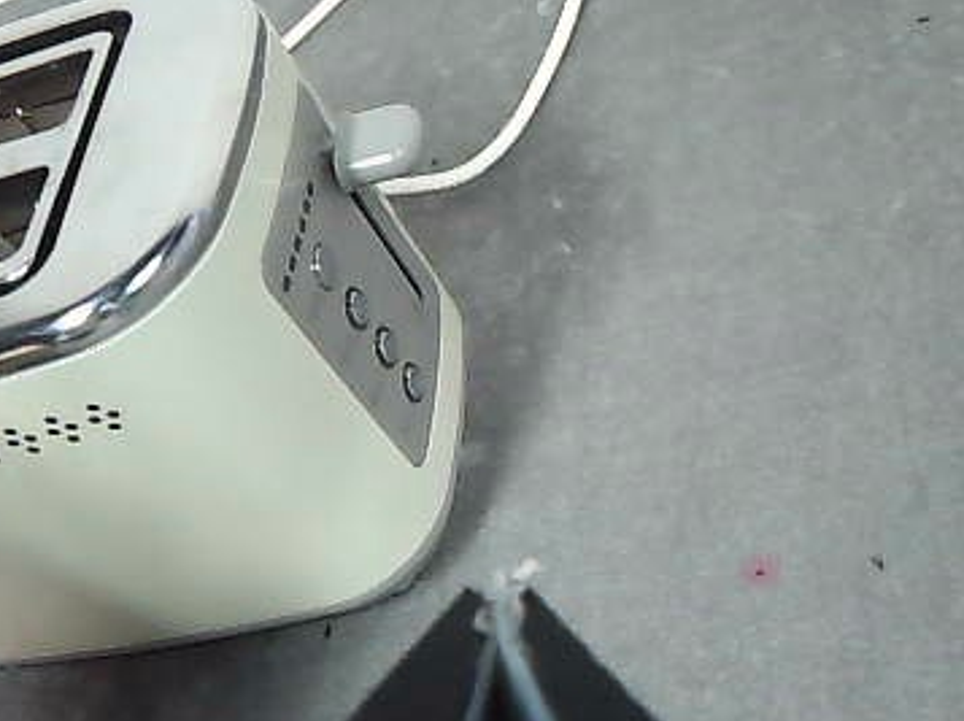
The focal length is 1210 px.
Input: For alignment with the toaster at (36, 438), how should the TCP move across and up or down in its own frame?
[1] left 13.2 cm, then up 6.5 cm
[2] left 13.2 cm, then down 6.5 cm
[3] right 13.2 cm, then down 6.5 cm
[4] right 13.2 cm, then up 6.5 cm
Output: 2
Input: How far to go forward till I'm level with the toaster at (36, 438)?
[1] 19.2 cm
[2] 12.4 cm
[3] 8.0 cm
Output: 1
